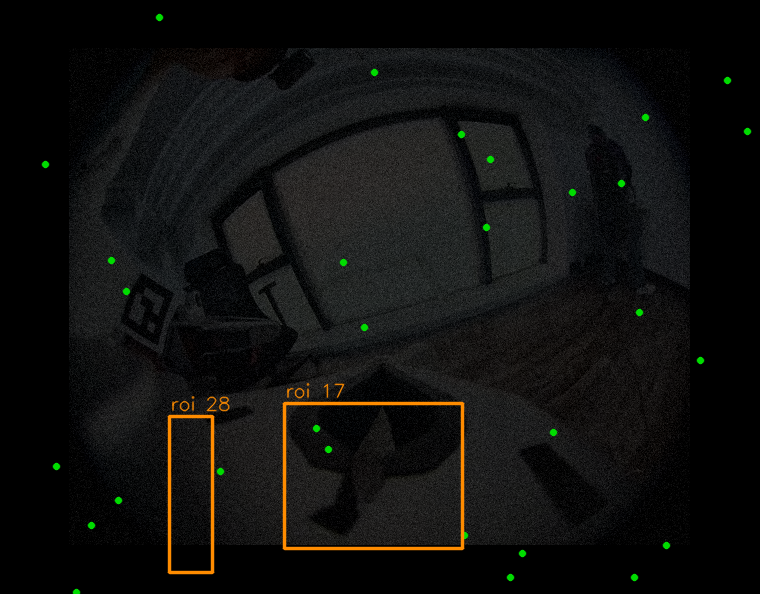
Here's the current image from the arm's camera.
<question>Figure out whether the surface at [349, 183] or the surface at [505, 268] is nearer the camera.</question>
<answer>surface at [349, 183]</answer>
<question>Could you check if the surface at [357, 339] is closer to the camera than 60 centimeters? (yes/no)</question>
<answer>no</answer>
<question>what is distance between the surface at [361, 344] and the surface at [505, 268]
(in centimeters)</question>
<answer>163.3</answer>
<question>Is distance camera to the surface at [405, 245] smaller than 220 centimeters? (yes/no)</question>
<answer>yes</answer>
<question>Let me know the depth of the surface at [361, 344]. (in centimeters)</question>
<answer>118.1</answer>
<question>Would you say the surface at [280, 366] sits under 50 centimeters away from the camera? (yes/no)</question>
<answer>no</answer>
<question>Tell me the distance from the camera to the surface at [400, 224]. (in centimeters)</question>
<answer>117.6</answer>
